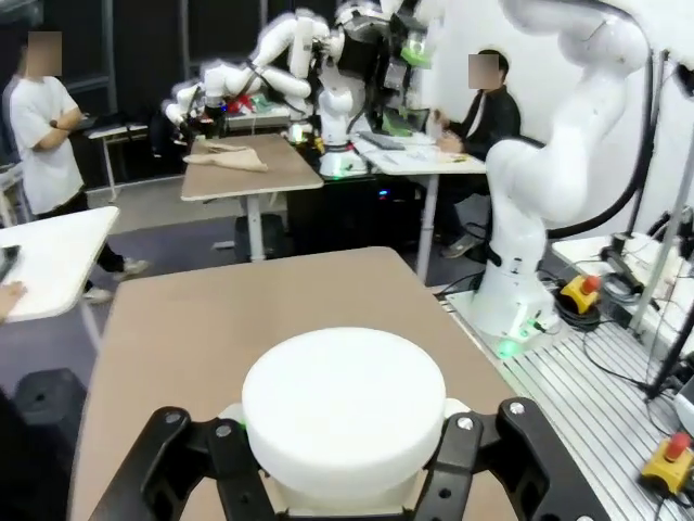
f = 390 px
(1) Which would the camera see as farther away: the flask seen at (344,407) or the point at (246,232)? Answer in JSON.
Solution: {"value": "point at (246,232)"}
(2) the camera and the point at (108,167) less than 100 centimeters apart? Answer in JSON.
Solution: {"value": false}
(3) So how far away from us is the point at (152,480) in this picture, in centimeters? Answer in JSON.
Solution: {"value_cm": 8.1}
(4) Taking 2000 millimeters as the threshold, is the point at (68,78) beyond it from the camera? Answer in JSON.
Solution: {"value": true}
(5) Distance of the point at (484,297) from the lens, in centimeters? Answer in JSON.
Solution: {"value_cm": 79.7}
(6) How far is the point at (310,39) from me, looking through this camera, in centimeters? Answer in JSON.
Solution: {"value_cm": 144.2}
